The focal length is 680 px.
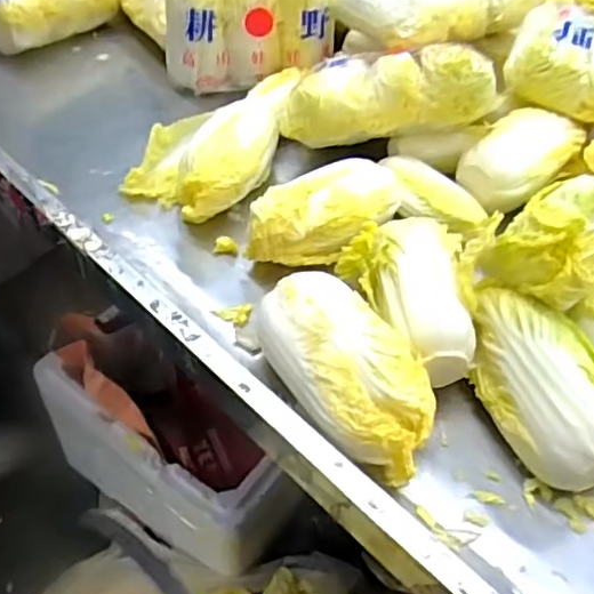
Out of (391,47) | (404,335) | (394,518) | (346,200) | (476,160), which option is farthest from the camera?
(391,47)

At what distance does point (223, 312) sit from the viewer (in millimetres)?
536

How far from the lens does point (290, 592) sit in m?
0.866

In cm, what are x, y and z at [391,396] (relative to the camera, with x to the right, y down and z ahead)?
(5.8, 6.2, 42.6)

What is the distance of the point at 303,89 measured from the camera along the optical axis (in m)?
0.633

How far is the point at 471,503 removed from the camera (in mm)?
447

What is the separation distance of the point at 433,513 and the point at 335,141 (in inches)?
13.94

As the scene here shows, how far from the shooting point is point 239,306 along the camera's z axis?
540 mm

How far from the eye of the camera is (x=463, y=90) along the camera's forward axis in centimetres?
60.4

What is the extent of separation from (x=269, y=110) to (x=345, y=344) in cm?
31.1

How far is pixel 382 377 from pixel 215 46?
18.57 inches

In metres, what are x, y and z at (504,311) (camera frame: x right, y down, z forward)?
(0.142, 0.010, 0.472)

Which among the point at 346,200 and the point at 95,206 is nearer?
the point at 346,200

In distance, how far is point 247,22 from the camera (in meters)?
0.722

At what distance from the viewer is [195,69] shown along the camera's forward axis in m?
0.744

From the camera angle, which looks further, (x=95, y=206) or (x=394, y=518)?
(x=95, y=206)

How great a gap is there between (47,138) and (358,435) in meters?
0.477

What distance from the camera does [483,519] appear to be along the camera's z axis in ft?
1.441

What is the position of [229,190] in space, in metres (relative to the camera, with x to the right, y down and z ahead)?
(-0.060, -0.094, 0.594)

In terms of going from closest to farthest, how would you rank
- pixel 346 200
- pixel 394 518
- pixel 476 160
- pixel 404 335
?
1. pixel 394 518
2. pixel 404 335
3. pixel 346 200
4. pixel 476 160

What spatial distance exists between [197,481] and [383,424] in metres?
0.438

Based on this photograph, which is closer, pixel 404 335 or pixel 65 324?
pixel 404 335

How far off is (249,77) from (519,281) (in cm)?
42.9
